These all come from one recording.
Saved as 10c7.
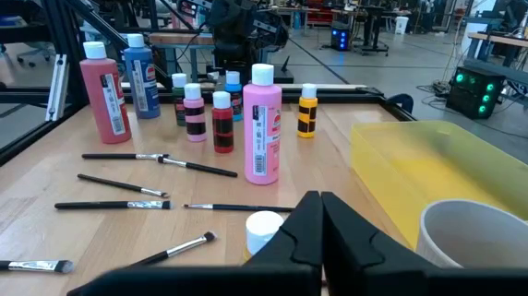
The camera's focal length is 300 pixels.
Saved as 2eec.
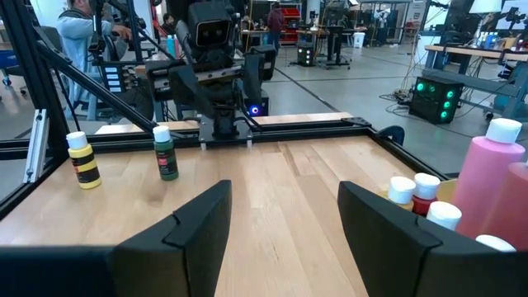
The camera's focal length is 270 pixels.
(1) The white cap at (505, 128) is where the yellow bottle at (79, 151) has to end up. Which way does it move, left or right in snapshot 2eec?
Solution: right
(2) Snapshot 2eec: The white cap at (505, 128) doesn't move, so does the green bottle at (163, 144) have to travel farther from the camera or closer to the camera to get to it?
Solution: closer
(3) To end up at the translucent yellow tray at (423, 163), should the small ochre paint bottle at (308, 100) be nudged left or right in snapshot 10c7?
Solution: right
